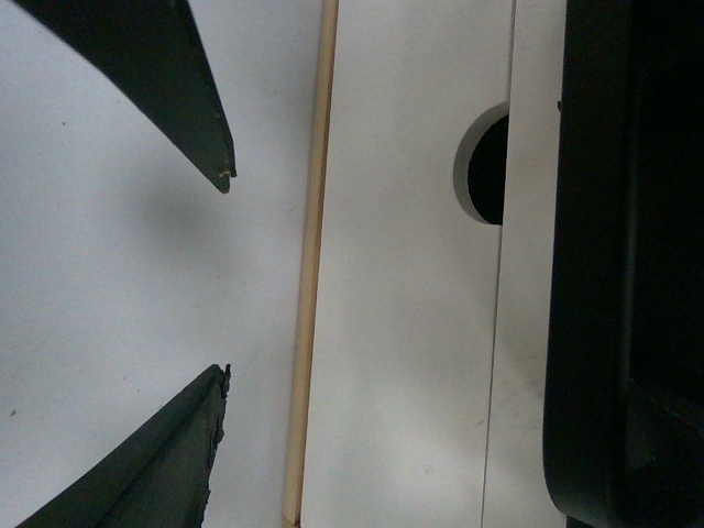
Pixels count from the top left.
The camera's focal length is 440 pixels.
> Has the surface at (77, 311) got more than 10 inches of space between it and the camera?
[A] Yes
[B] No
[B]
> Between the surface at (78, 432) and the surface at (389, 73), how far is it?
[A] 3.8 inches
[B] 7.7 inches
[B]
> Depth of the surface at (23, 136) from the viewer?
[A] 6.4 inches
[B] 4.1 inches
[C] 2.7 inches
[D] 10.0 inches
[A]
